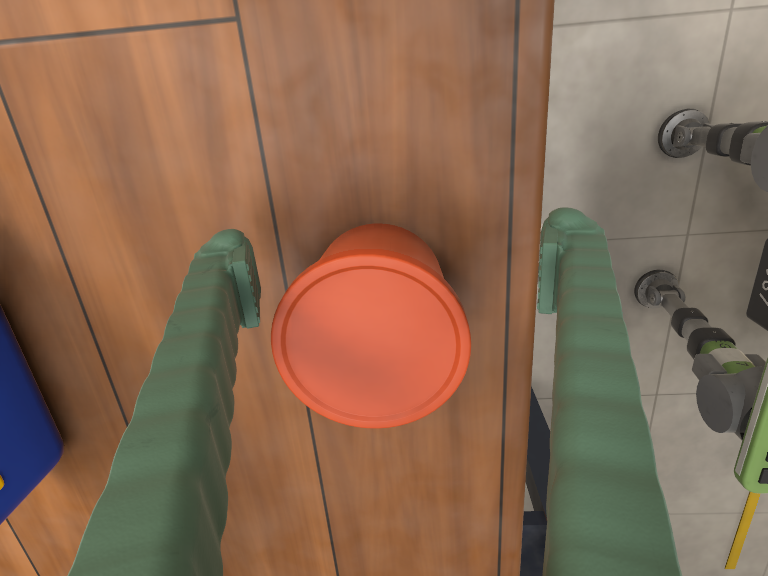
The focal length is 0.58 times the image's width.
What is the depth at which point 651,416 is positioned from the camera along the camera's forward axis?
1258mm

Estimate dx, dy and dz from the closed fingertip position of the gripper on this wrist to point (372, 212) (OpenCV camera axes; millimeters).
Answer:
(-13, -28, 36)

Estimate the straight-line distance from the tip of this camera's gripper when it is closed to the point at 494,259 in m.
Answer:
0.075

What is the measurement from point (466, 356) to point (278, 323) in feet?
0.290

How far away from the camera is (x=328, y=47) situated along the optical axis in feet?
0.771

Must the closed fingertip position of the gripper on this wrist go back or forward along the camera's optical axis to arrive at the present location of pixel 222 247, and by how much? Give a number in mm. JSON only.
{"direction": "back", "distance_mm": 20}

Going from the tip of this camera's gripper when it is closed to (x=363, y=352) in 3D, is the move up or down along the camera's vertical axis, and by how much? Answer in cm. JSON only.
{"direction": "down", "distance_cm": 4.7}

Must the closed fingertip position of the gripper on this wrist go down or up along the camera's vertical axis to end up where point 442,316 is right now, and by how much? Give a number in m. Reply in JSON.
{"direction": "down", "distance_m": 0.029}

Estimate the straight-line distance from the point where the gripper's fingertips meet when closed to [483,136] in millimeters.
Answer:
84

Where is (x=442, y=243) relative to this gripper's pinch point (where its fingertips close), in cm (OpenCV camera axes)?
(2.9, -1.1, 4.1)

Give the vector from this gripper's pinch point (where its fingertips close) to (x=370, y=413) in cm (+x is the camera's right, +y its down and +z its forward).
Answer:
(-1.3, 8.0, -0.3)

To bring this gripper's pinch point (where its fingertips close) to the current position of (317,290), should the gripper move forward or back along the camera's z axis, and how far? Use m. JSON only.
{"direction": "back", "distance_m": 0.029}

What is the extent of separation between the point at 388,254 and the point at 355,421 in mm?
90

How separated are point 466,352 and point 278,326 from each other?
0.088 meters

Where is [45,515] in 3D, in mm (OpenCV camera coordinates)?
(-289, 194, 388)

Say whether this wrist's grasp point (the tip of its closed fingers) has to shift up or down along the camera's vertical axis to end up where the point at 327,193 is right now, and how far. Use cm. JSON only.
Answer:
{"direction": "up", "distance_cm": 3.9}

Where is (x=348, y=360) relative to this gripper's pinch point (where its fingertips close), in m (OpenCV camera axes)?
(-0.023, 0.051, -0.015)

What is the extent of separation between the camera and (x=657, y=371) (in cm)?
120.0

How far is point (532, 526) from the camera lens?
32.46 inches

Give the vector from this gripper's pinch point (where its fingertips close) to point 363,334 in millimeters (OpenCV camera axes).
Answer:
(-15, 38, -21)
